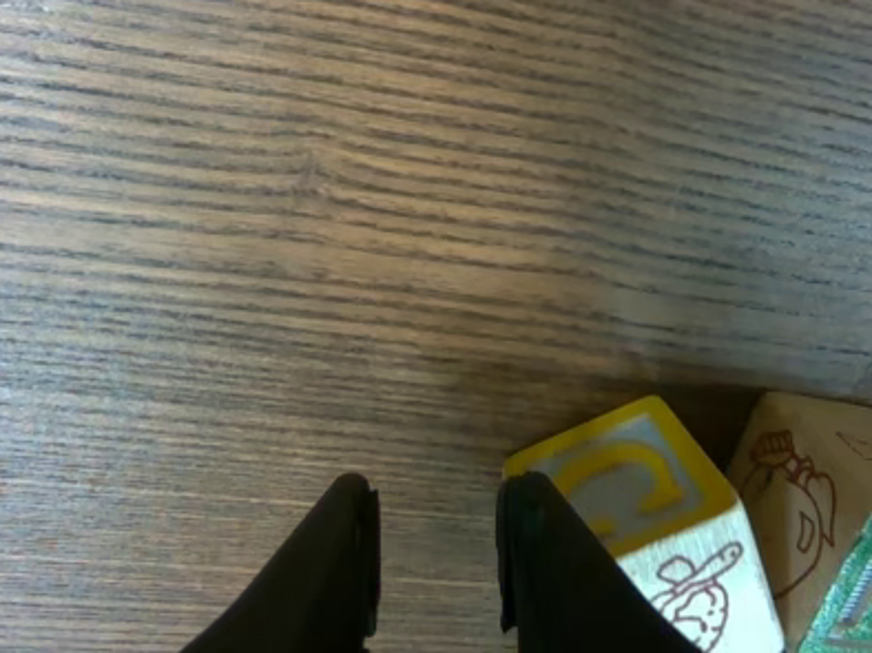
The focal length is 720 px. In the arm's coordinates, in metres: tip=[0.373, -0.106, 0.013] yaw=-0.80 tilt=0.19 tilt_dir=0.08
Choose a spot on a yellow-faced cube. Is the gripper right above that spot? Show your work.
Yellow-faced cube: at (636, 477)
Going straight down, the gripper lands at: (425, 414)
Offset right in the image ≈ 0.030 m
Offset up in the image ≈ -0.003 m
Image right, in the arm's axes = (cos(yaw), sin(yaw)) = (cos(-0.80), sin(-0.80)) = (0.697, -0.717)
Image up, in the arm's axes = (-sin(yaw), cos(yaw)) = (0.717, 0.697)
Move = offset right × image right + offset up × image up = 0.030 × (0.697, -0.717) + (-0.003) × (0.717, 0.697) = (0.019, -0.024) m
Goal = tip + move = (0.373, -0.106) + (0.019, -0.024) = (0.392, -0.130) m
Length of the move = √(0.019² + (-0.024)²) = 0.031 m
Lined up (within 0.02 m)? 0.031 ≥ 0.02, so no
